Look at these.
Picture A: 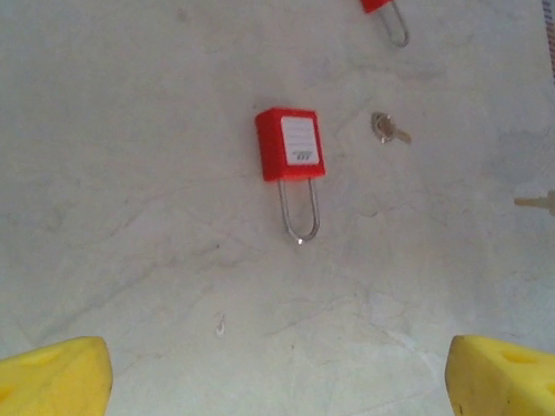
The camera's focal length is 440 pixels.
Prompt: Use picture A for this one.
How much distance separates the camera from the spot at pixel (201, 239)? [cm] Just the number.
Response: 25.0

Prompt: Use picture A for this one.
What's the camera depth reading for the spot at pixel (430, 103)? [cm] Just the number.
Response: 42.2

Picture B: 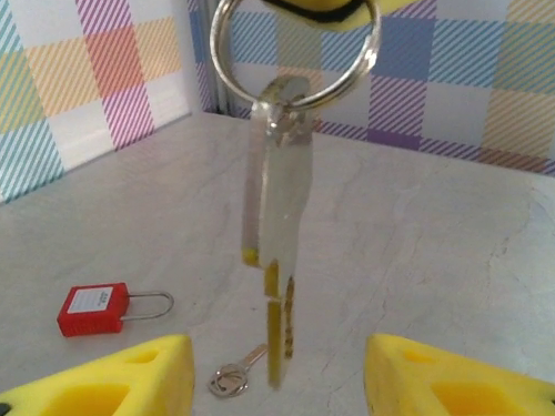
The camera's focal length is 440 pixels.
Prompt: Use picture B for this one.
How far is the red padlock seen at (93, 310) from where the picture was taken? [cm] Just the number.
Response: 33.9

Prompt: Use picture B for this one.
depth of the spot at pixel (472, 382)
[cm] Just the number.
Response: 7.2

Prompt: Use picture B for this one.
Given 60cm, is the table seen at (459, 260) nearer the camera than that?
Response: yes

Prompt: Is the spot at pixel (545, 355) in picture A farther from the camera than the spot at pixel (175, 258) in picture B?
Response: no

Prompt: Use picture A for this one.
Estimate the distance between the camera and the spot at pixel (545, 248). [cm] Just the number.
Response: 54.5

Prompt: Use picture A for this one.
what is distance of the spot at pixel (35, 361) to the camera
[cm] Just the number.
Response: 7.8

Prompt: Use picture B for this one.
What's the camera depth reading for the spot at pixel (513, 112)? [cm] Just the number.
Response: 59.7

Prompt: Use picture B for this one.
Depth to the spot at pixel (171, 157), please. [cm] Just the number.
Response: 62.2

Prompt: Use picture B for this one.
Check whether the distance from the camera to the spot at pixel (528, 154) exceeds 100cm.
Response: no

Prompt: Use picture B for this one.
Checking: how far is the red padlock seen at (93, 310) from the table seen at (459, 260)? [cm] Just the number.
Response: 31.7

